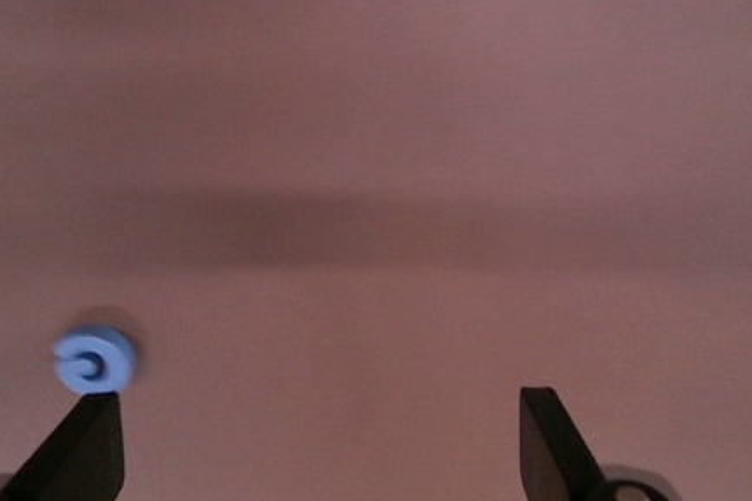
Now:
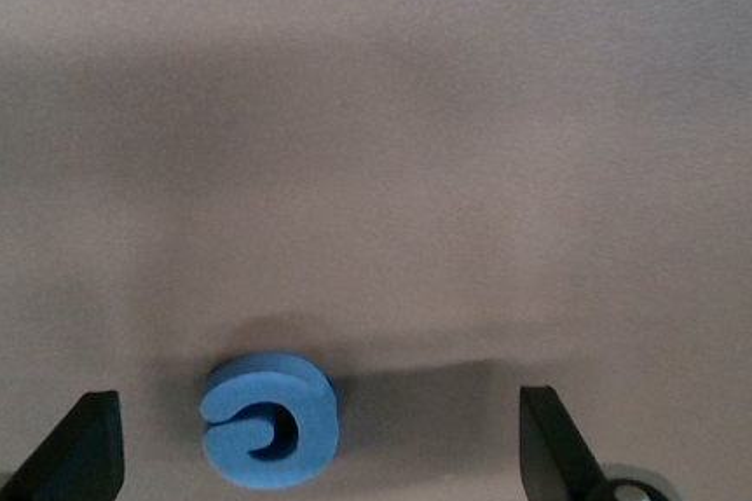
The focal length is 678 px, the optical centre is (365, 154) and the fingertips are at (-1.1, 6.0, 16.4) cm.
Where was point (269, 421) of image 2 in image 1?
[92, 362]
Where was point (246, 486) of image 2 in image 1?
[79, 393]
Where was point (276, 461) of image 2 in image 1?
[96, 382]
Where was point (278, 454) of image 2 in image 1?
[97, 378]
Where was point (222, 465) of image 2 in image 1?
[67, 381]
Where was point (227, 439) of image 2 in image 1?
[70, 368]
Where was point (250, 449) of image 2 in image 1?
[81, 374]
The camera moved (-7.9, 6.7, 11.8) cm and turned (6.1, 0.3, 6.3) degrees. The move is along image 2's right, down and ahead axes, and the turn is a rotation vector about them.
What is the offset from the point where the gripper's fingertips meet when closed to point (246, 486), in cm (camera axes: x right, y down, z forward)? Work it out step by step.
Match in image 1: (79, 393)
Lens distortion: small
With the camera's turn undone = (79, 393) rotated by (-6.1, -0.3, -6.3) degrees = (95, 511)
Parallax in x = 95 - 246 = -151 px
Pixels from centre = 95 - 365 = -270 px
Depth = (focal length · move right - pixels from centre · move ahead) / parallax = (678 · (-7.9) - (-270) · 11.8) / (-151) = (-5356.2 - (-3186)) / (-151) = -2170.2 / (-151) = 14.4 cm
Right of the camera = (x - centre x) · depth / focal length = (246 - 365) · 14.4 / 678 = -2.5 cm
Down from the camera = (y - centre y) · depth / focal length = (486 - 154) · 14.4 / 678 = 7.1 cm
Offset = (right, down, depth) - fingertips = (-2.5, 7.1, 14.4) - (-1.1, 6.0, 16.4) = (-1.4, 1.1, -2.0) cm
Between the fingers? yes
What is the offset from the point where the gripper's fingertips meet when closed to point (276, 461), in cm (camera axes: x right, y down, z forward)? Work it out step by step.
Match in image 1: (96, 382)
Lens distortion: small
With the camera's turn undone = (96, 382) rotated by (-6.1, -0.3, -6.3) degrees = (112, 496)
Parallax in x = 112 - 276 = -164 px
Pixels from centre = 112 - 365 = -253 px
Depth = (focal length · move right - pixels from centre · move ahead) / parallax = (678 · (-7.9) - (-253) · 11.8) / (-164) = (-5356.2 - (-2985.4)) / (-164) = -2370.8 / (-164) = 14.5 cm
Right of the camera = (x - centre x) · depth / focal length = (276 - 365) · 14.5 / 678 = -1.9 cm
Down from the camera = (y - centre y) · depth / focal length = (461 - 154) · 14.5 / 678 = 6.6 cm
Offset = (right, down, depth) - fingertips = (-1.9, 6.6, 14.5) - (-1.1, 6.0, 16.4) = (-0.8, 0.6, -1.9) cm
Between the fingers? yes
